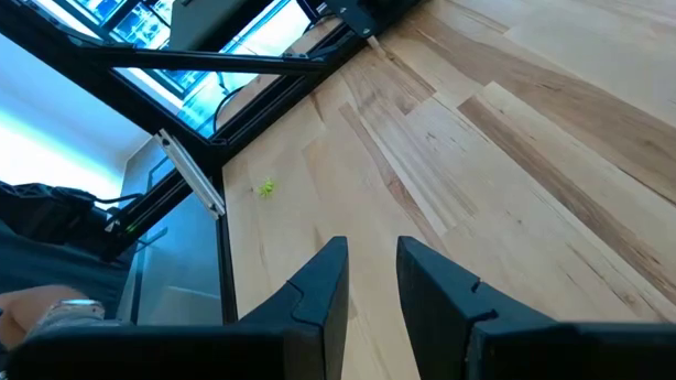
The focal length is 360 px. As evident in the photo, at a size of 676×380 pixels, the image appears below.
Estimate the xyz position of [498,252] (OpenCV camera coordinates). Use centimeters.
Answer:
(12.1, 4.7, 26.7)

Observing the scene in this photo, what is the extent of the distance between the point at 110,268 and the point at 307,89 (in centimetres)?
221.9

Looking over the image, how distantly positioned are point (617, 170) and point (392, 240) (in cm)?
17.9

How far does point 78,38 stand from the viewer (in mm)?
427

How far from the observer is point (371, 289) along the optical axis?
31.4 centimetres

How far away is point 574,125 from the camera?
11.18 inches

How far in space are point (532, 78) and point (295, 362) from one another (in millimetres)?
367

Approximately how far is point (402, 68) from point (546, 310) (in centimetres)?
32.5

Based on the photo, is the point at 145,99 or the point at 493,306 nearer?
the point at 493,306

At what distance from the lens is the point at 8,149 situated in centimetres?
263.8

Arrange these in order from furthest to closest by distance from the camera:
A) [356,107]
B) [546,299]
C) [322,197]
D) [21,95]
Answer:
[21,95]
[356,107]
[322,197]
[546,299]

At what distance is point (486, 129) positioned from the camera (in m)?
0.331

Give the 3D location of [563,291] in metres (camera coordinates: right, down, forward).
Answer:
(0.148, 0.067, 0.231)

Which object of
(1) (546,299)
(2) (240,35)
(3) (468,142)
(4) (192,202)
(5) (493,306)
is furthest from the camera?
(2) (240,35)

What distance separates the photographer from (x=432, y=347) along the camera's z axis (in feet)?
0.248

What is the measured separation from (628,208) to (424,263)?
22.9 centimetres

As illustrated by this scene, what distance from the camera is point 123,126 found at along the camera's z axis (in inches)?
130.97

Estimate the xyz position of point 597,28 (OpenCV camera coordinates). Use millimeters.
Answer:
(236, -147, 318)

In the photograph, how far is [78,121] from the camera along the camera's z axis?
10.287ft

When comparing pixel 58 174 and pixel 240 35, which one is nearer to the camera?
pixel 240 35

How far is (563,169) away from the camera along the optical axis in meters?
0.271

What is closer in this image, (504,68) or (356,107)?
(504,68)

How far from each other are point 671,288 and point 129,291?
257.5cm
